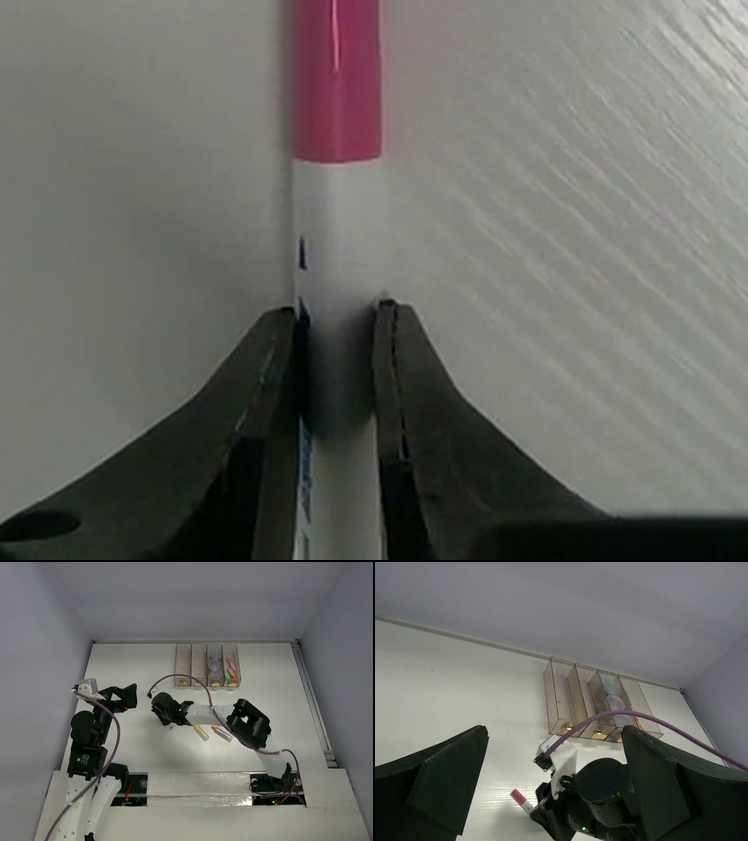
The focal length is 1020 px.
**Question:** Is pixel (505, 134) less than 2.4 in from the camera?
**Answer:** No

**Question:** From the camera, how far is the pink cap located at (334, 80) in inches?
**Answer:** 5.4 in

**Question:** Depth reading at pixel (162, 404) in inches?
**Answer:** 6.1 in

**Question:** Which lies at the greater depth: pixel (462, 182) or pixel (144, 505)?
**Answer:** Pixel (462, 182)

**Question:** Using depth, how far is pixel (505, 134) from the pink cap located at (334, 80) in inches?
**Answer:** 1.1 in

**Question:** Find the real distance, not the image one, between pixel (162, 404) and pixel (554, 65). Measure in inches.
**Answer:** 3.0 in

**Question:** What is the distance between pixel (511, 167) and pixel (144, 505), measured point to point in inches?
**Answer:** 3.3 in

